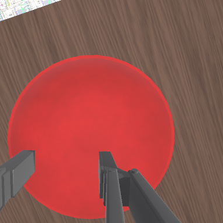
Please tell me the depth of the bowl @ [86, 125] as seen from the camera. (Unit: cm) I'd say 22.3 centimetres.
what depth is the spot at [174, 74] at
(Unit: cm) About 23.9 centimetres from the camera.
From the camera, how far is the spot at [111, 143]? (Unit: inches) That's 9.1 inches.
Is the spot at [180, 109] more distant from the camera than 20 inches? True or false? false
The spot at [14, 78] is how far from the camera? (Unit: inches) Roughly 8.2 inches.
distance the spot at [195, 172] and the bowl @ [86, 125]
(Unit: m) ~0.179 metres
